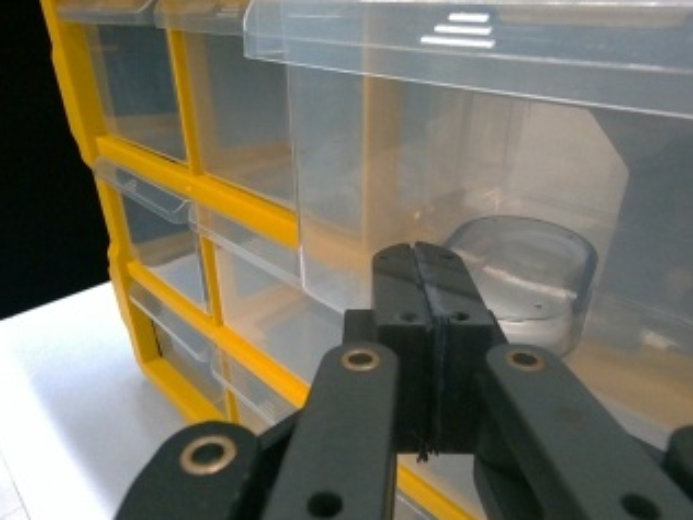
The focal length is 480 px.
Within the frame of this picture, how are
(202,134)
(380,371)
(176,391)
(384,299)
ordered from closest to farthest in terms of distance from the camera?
(380,371)
(384,299)
(202,134)
(176,391)

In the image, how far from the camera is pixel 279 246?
0.715 ft

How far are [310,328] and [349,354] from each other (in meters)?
0.156

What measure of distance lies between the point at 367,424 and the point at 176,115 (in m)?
0.226

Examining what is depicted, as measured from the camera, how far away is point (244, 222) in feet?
0.729

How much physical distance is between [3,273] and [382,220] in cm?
119.6

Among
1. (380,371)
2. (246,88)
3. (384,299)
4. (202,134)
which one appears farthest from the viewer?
(202,134)

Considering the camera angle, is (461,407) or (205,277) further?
(205,277)

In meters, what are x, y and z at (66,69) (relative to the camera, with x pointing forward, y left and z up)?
(0.308, 0.176, 0.121)

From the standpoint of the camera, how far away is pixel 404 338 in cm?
8.5

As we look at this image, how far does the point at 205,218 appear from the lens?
246 mm

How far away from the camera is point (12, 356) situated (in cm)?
45.3

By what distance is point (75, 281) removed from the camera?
120.1cm

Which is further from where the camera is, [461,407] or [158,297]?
[158,297]

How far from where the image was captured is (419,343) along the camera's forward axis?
8.5cm

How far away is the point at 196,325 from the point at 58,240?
1017mm

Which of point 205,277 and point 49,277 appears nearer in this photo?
point 205,277

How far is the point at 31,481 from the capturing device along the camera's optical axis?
1.115 ft

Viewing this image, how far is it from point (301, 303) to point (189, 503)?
0.581 ft

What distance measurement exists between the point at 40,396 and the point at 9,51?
0.850 meters

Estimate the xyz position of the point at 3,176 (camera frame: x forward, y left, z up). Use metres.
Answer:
(1.019, 0.712, 0.173)

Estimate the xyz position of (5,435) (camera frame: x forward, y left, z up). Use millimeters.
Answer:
(374, 259, -134)

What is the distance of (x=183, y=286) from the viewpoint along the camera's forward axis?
1.041ft
